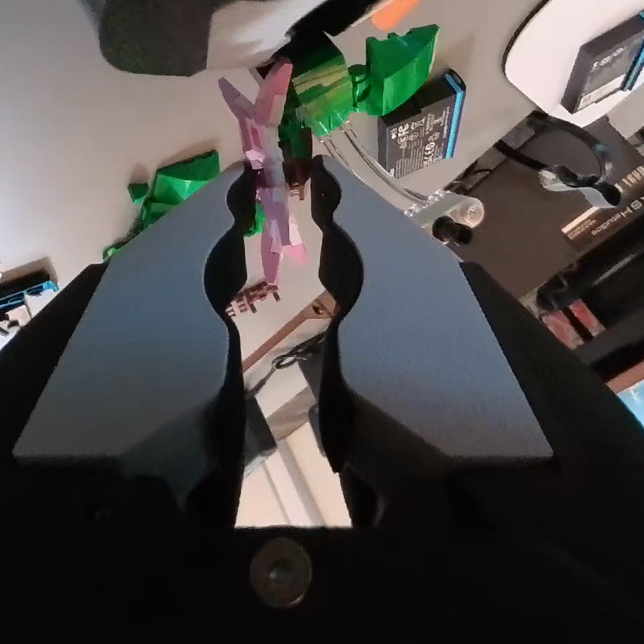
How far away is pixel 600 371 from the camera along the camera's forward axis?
154.4cm

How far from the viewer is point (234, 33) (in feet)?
0.23

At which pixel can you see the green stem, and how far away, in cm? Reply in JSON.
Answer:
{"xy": [321, 94], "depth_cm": 13.6}

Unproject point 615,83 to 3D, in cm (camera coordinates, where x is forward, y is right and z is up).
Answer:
(29.3, 16.8, 14.1)

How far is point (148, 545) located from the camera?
0.06 m

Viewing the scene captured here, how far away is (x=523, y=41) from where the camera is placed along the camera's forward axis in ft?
0.76

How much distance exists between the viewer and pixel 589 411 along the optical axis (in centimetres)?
7.6

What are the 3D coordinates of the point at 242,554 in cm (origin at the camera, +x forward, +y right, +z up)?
(5.7, -0.8, -2.1)

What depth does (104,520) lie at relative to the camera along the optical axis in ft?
0.22

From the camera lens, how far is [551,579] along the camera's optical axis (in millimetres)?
58

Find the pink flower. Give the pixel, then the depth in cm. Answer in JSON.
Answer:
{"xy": [269, 169], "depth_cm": 13.1}

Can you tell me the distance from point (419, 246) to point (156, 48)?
59mm

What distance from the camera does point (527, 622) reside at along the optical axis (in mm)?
55
